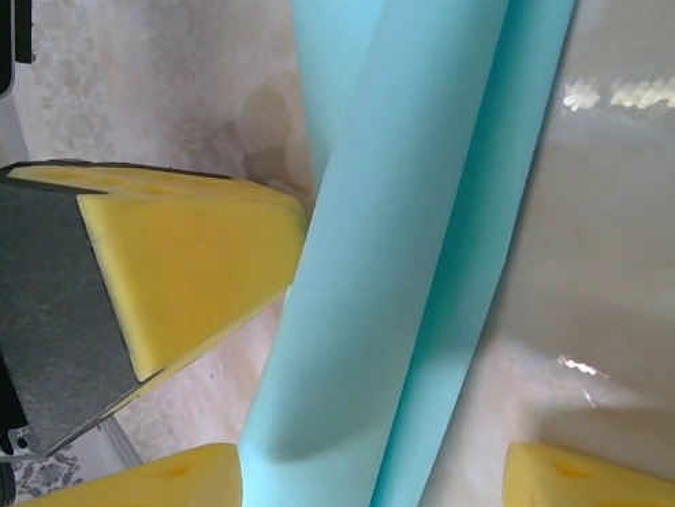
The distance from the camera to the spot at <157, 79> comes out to 19.3 centimetres.
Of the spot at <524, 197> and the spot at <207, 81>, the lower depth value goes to the spot at <524, 197>.
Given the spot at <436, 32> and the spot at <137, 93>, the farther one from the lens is the spot at <137, 93>.
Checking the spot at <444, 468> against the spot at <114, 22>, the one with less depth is the spot at <444, 468>.
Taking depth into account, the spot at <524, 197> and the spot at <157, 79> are 15.5 centimetres apart.
